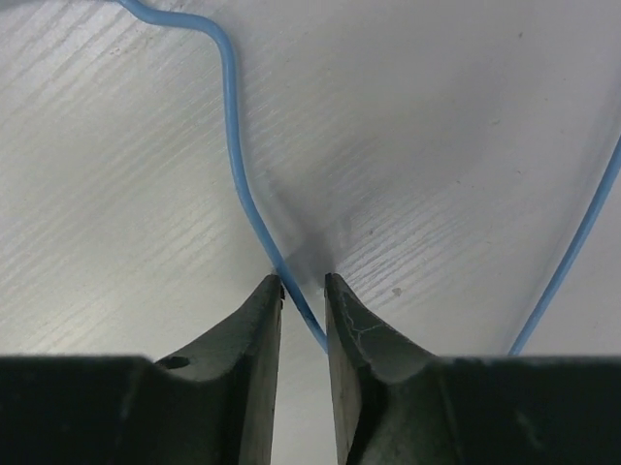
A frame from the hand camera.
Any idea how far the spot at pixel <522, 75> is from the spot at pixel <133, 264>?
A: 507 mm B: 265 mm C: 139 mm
C
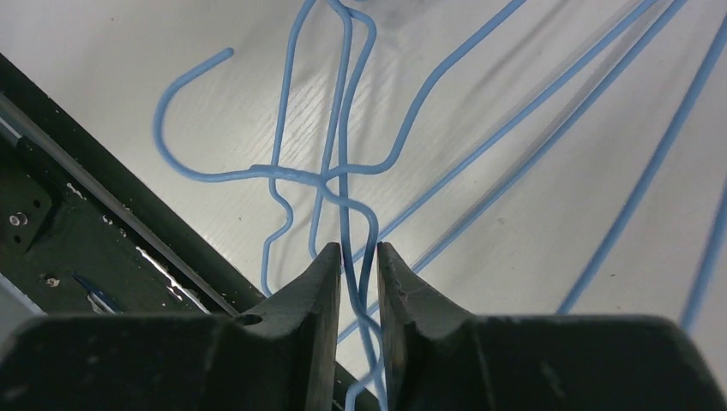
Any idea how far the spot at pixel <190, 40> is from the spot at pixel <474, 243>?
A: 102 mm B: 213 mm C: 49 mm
B
